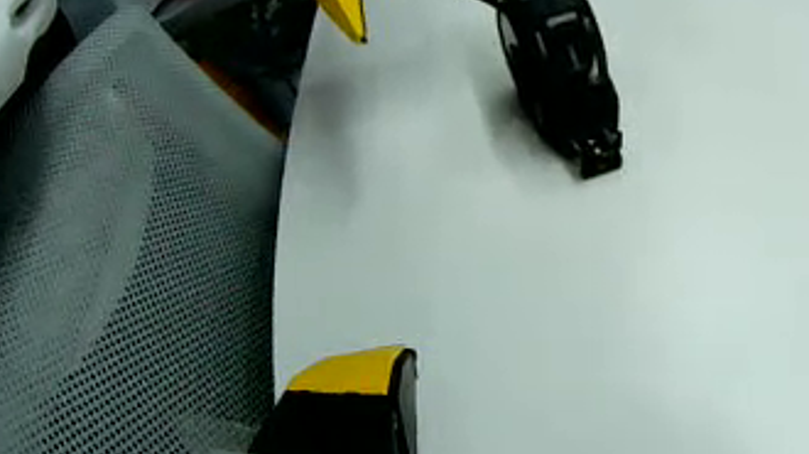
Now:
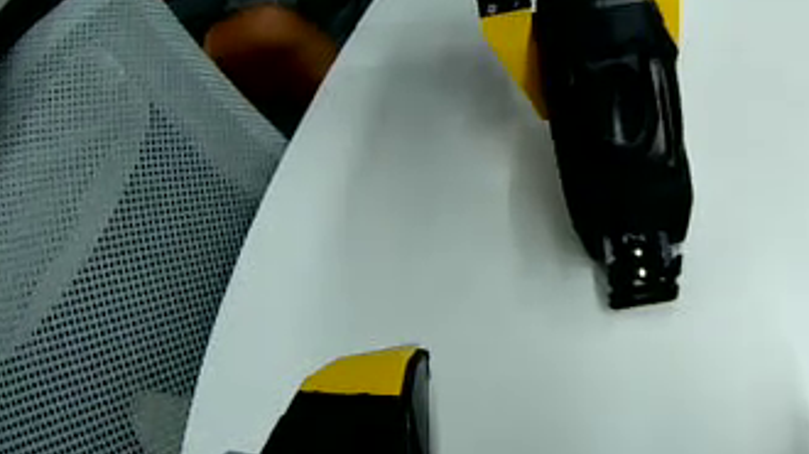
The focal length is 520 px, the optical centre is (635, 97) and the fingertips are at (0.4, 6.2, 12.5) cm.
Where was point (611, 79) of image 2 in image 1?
[564, 30]
